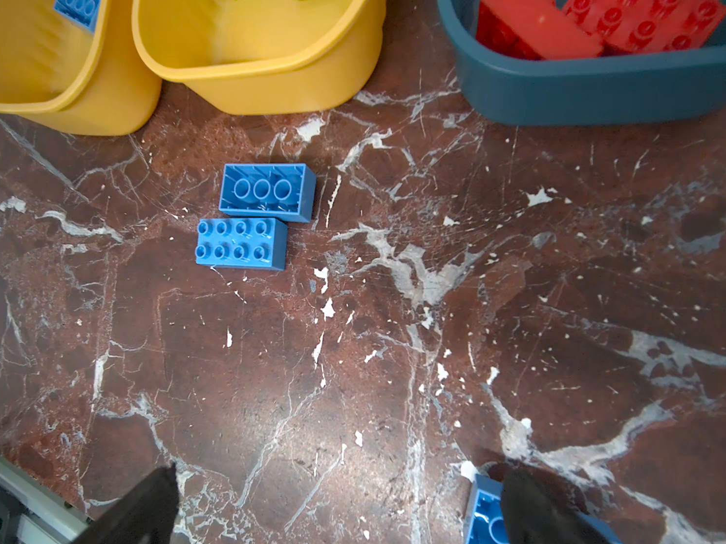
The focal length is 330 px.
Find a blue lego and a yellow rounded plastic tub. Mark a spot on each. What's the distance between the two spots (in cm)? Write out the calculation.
Blue lego: at (485, 532), depth: about 17.4 cm
Yellow rounded plastic tub: at (299, 74), depth: about 18.7 cm
Difference across the image: about 25.4 cm
Depth difference = 18.7 - 17.4 = 1.3 cm
Total distance = sqrt(difference across the image^2 + depth difference^2) = sqrt(25.4^2 + 1.3^2) = 25.4 cm
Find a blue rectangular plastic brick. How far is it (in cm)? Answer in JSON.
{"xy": [264, 190], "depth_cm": 23.3}
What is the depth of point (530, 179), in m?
0.193
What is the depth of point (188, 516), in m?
0.256
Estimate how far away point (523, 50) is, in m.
0.172
